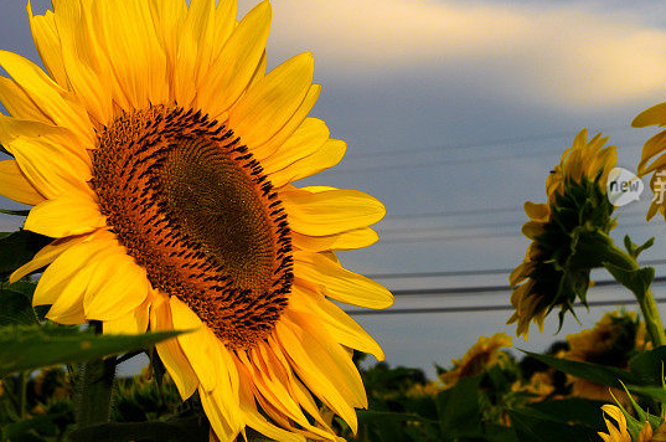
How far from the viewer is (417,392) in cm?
330

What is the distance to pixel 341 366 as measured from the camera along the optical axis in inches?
38.0

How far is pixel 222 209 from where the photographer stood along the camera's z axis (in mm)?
990

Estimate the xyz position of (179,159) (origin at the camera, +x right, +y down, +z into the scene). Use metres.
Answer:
(-0.17, -0.07, 0.97)

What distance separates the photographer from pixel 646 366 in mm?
1219

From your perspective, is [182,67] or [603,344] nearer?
[182,67]

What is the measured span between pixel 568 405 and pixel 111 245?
88 cm

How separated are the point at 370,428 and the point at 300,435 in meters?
1.62

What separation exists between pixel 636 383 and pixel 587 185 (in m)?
0.91

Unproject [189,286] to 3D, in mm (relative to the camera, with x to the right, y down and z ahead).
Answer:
(-146, 66, 882)

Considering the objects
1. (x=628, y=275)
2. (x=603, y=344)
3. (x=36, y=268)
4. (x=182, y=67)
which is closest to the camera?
(x=36, y=268)

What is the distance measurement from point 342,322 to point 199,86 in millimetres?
320

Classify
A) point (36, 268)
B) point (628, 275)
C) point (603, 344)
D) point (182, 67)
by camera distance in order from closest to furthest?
point (36, 268)
point (182, 67)
point (628, 275)
point (603, 344)

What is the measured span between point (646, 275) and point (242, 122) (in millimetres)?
1157

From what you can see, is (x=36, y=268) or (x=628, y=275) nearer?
(x=36, y=268)

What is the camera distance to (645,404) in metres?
1.20

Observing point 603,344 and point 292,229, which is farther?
point 603,344

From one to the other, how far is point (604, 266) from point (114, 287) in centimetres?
147

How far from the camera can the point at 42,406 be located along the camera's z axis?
260 cm

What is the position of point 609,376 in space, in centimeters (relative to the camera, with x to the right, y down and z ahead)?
(39, 22, 118)

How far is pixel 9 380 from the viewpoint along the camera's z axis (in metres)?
2.46

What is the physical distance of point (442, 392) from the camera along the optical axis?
5.86ft

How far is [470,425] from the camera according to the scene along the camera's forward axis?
176 cm
